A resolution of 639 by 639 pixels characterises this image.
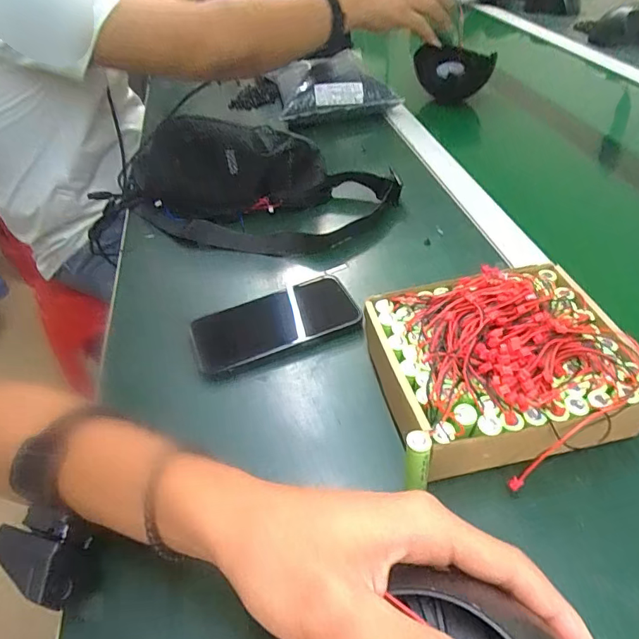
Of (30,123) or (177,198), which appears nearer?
(177,198)

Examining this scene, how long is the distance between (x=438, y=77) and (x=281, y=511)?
0.791m

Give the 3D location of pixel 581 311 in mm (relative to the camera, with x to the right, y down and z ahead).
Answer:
(193, -6, 343)

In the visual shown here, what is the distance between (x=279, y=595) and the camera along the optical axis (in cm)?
17.4

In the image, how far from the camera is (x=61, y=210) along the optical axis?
791mm

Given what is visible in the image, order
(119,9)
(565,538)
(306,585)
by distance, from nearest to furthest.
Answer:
1. (306,585)
2. (565,538)
3. (119,9)

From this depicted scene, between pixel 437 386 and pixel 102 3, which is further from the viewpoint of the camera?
pixel 102 3

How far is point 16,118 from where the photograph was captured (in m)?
0.738

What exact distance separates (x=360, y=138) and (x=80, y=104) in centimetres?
41.2

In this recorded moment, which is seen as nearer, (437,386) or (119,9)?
(437,386)

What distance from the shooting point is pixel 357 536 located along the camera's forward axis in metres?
0.186

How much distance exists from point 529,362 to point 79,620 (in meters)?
0.309

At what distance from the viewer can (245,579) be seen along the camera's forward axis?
0.183 m

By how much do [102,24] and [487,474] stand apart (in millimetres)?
866

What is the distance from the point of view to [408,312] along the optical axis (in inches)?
13.73

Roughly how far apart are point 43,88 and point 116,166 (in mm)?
139

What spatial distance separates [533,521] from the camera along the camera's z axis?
0.947 feet

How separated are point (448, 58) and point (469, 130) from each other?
119mm

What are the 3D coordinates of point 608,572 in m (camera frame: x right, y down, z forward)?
(0.168, 0.147, 0.270)

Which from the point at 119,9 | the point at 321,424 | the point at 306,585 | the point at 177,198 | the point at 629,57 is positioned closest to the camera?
the point at 306,585

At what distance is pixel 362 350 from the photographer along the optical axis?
0.392 metres

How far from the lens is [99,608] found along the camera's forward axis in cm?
27.5

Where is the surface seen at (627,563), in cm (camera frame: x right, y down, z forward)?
(18.0, 14.3, 27.3)
